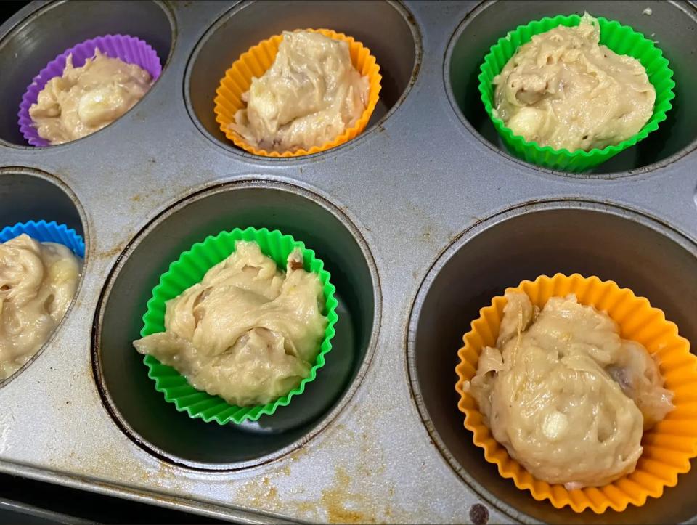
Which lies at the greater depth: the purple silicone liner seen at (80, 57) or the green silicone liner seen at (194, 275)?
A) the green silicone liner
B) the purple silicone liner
B
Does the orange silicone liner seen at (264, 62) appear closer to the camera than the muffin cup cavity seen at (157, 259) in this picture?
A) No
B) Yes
A
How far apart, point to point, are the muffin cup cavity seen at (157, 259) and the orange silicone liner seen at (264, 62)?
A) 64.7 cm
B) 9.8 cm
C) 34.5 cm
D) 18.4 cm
B
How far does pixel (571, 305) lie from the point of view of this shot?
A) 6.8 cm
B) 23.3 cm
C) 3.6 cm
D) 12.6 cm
B
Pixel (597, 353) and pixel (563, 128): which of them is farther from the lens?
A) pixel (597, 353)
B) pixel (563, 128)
B
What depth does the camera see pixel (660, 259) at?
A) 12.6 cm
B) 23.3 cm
B
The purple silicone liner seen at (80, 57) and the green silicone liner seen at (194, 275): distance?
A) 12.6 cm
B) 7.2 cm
A
